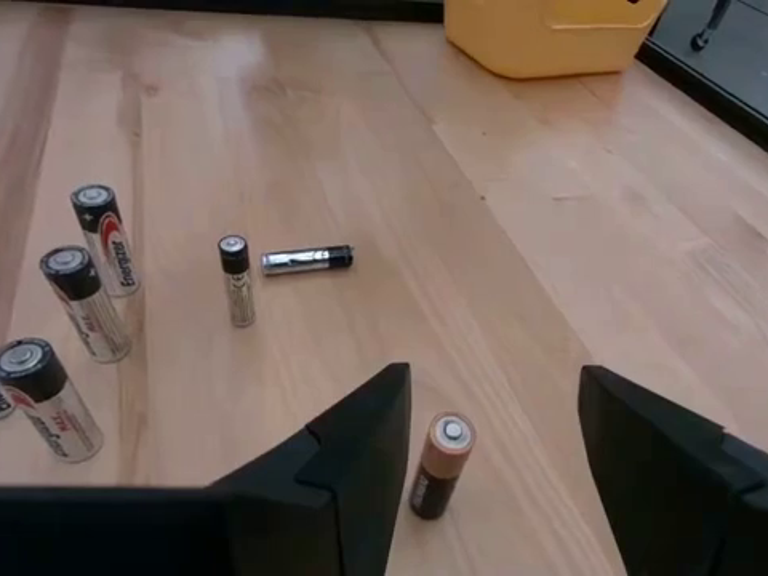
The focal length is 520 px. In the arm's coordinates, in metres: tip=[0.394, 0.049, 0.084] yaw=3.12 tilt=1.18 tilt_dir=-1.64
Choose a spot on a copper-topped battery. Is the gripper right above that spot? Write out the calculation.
Copper-topped battery: at (439, 464)
Spot straight below the gripper: (449, 549)
Offset right in the picture ~ -0.007 m
Offset up in the picture ~ 0.009 m
Picture right, in the arm's axes = (cos(yaw), sin(yaw)) = (cos(3.12), sin(3.12)) = (-1.000, 0.022)
Picture up, in the arm's axes = (-sin(yaw), cos(yaw)) = (-0.022, -1.000)
Move = offset right * picture right + offset up * picture up = -0.007 * (-1.000, 0.022) + 0.009 * (-0.022, -1.000) = (0.007, -0.009) m
Goal = tip + move = (0.394, 0.049) + (0.007, -0.009) = (0.401, 0.040) m
Distance to move = sqrt(0.007**2 + (-0.009)**2) = 0.011 m
Lined up (within 0.02 m)? 0.011 < 0.02, so yes
